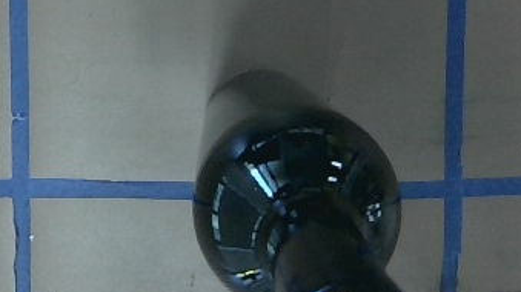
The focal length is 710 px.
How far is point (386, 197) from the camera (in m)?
0.240
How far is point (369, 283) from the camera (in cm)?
15.3
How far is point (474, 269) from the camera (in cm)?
40.4
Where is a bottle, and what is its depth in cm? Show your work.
Position in the image: (295, 203)
Edge pixels: (207, 258), (398, 228)
Apparent size = sqrt((398 - 207)^2 + (258 - 228)^2) = 193 px
Physical size: about 6.6 cm
Depth = focal length * physical size / apparent size = 710 * 6.6 / 193 = 24.3 cm
